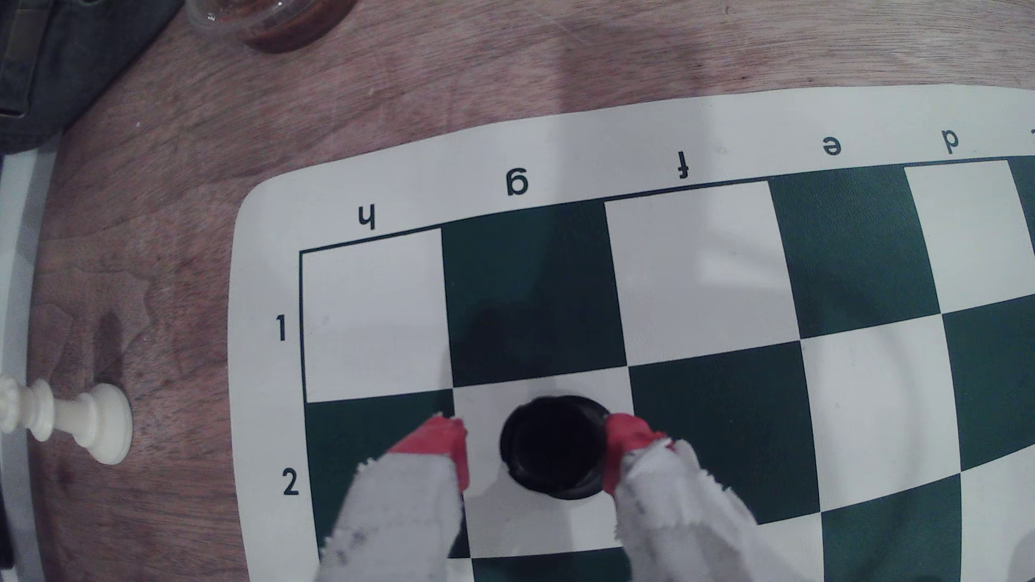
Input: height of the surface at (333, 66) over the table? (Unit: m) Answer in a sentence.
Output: It's 0.00 m up.
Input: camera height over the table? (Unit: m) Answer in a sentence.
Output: It's 0.14 m up.
